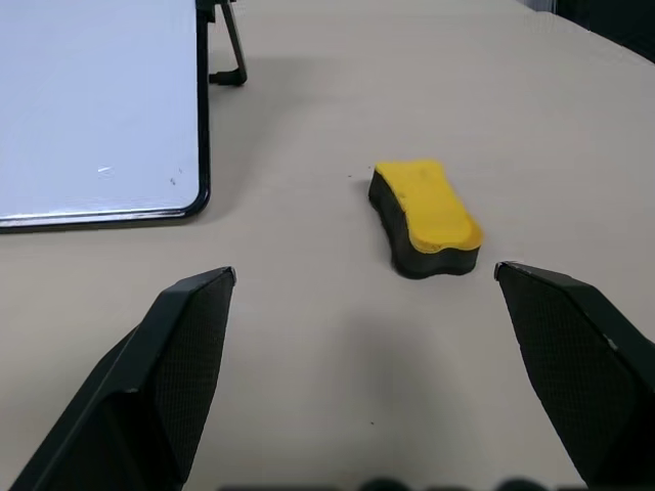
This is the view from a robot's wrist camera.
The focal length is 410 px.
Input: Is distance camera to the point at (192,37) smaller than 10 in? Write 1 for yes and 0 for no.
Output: 1
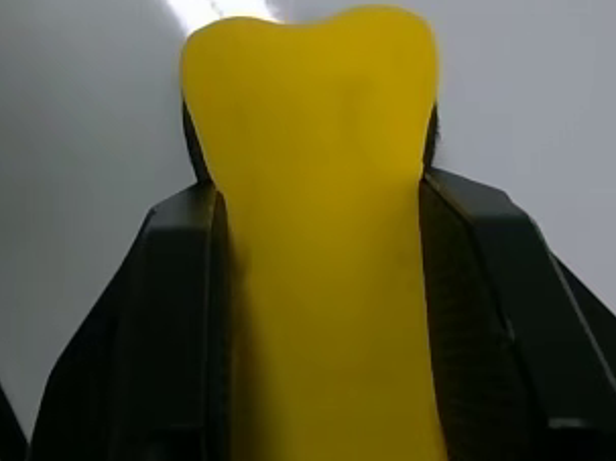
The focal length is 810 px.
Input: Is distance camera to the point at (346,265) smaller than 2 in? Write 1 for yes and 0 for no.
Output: 0
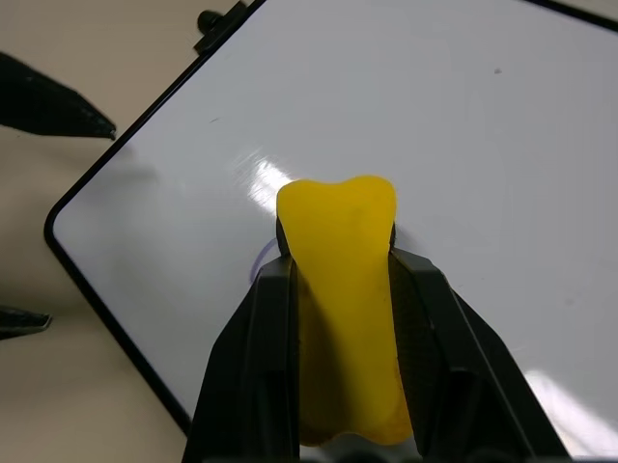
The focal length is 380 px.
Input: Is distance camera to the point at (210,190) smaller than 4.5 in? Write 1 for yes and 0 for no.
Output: 0
